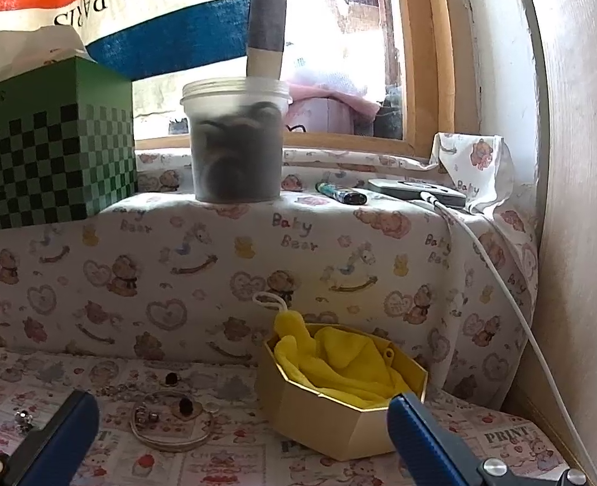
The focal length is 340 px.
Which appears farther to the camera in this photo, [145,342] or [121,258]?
[145,342]

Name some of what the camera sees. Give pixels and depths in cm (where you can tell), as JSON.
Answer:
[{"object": "white cable", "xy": [524, 324]}, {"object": "plastic jar", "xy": [236, 142], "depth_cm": 26.5}, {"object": "green checkered tissue box", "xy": [38, 150], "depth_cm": 20.2}]

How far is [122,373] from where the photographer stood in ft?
0.847

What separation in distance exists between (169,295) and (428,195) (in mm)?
248

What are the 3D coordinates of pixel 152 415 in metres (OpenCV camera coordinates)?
(-0.107, 0.127, 0.214)

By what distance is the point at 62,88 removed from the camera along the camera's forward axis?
0.193 meters

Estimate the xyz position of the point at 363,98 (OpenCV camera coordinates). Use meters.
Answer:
(0.098, -0.208, 0.456)

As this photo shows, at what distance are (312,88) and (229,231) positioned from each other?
0.273 m

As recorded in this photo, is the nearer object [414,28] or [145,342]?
[145,342]

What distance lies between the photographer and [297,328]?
0.234 m

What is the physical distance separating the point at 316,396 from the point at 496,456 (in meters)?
0.168

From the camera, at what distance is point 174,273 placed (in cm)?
26.9

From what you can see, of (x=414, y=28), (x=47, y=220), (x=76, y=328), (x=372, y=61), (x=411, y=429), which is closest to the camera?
(x=411, y=429)

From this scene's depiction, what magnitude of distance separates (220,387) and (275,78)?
270 mm

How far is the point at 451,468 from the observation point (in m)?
0.063

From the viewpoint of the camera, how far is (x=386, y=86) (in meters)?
0.456

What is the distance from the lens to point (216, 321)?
11.13 inches

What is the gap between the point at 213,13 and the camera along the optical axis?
0.253 meters
